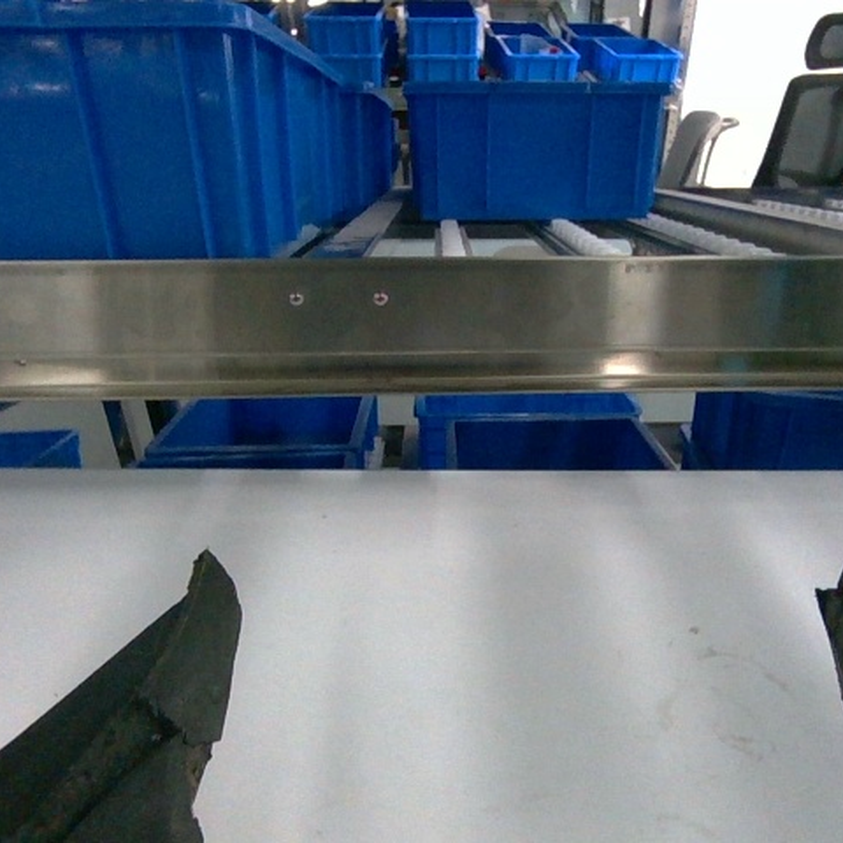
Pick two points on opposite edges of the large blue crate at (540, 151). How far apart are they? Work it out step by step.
Physical size ≈ 32.7 cm
Endpoints: (411, 151), (657, 151)
Size in pixels = 657 - 411 = 246 px
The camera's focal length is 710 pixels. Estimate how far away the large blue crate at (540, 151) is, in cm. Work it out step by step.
Depth = focal length · physical size / size in pixels = 710 · 32.7 / 246 = 94.4 cm
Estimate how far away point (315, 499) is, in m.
0.557
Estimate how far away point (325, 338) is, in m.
0.493
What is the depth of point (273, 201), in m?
0.545
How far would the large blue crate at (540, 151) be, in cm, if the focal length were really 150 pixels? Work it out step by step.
Depth = focal length · physical size / size in pixels = 150 · 32.7 / 246 = 19.9 cm
